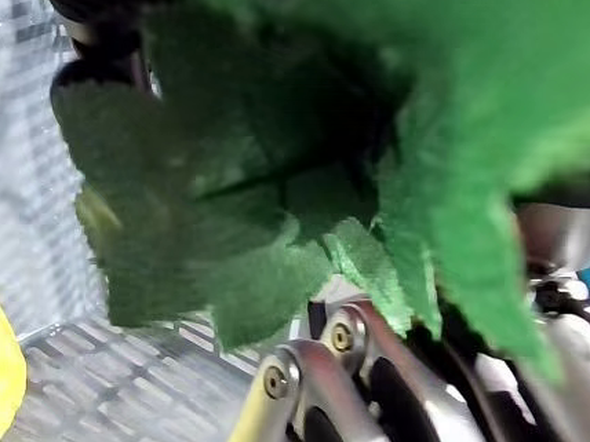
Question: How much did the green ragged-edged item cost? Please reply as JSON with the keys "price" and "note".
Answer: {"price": null, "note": "The photo doesn't show what the green item cost, so I can't tell."}

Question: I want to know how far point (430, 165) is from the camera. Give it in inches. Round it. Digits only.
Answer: 3

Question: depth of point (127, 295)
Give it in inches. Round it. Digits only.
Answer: 4

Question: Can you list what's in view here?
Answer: I can see a green item with ragged edges, metallic gripper parts with screws, a pale slotted surface with a mesh-like side, and part of something yellow at the left edge.

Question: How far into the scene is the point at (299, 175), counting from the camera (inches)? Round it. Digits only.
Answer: 3

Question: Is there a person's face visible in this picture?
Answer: No, there is no face in view.

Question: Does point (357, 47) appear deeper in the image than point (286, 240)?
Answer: No.

